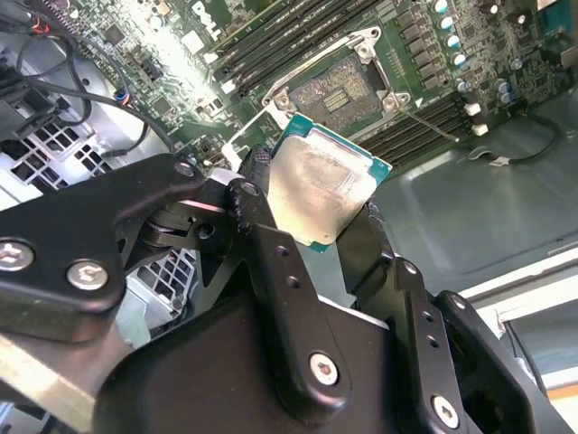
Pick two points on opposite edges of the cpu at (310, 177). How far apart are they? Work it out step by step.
Physical size ≈ 4.4 cm
Opposite edges: (273, 149), (357, 213)
Size in pixels = √((357 − 273)² + (213 − 149)²) = 106 px
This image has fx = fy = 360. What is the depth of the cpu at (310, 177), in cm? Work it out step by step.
Distance = focal length × physical size ÷ size in pixels = 360 × 4.4 ÷ 106 = 14.9 cm
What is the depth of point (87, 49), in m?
0.27
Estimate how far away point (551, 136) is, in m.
0.25
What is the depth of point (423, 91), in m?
0.28
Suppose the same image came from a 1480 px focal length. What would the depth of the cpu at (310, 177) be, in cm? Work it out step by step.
Distance = focal length × physical size ÷ size in pixels = 1480 × 4.4 ÷ 106 = 61.4 cm
